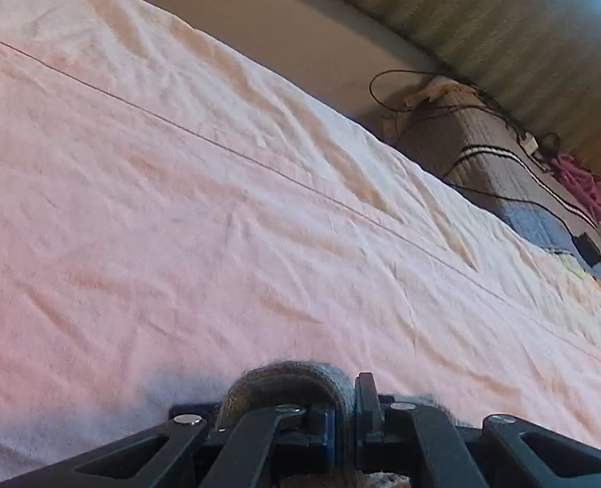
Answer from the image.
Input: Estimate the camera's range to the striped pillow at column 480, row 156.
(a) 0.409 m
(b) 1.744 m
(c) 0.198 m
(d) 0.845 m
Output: d
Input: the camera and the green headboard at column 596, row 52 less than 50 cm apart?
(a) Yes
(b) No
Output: b
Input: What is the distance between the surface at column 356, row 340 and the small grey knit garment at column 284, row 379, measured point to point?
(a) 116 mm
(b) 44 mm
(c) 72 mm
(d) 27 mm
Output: a
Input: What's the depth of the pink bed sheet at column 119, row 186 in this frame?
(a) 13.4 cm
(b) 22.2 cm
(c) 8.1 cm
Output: b
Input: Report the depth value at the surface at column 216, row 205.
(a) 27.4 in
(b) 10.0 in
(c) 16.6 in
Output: b
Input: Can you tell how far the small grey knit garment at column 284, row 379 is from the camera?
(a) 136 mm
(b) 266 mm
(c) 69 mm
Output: a
